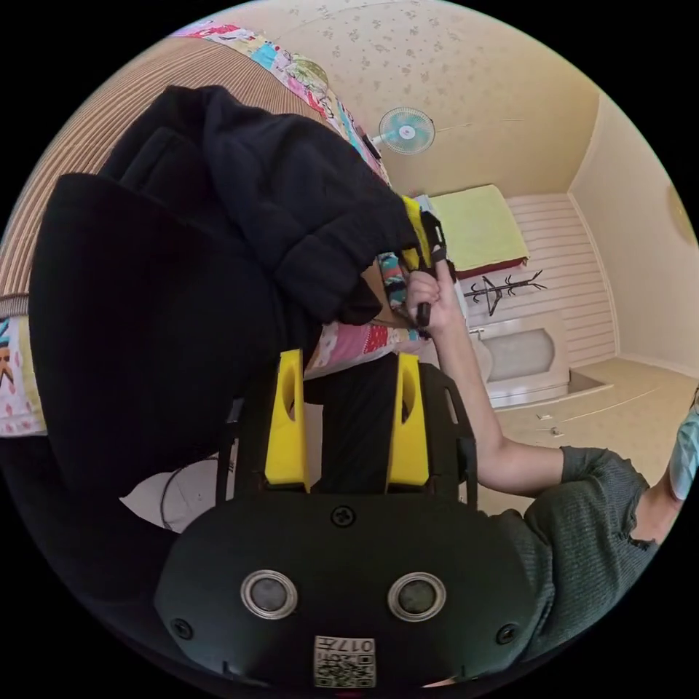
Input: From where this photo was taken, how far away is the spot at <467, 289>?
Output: Approx. 2.17 m
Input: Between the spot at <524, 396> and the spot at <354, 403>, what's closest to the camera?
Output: The spot at <354, 403>
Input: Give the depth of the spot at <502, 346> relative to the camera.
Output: Approx. 2.26 m
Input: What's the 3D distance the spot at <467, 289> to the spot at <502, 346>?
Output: Approx. 0.90 m
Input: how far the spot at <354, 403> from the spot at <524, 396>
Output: Approx. 2.93 m
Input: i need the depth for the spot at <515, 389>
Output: Approx. 2.25 m
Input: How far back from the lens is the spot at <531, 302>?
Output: Approx. 1.99 m
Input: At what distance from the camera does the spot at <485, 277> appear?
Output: Approx. 2.02 m
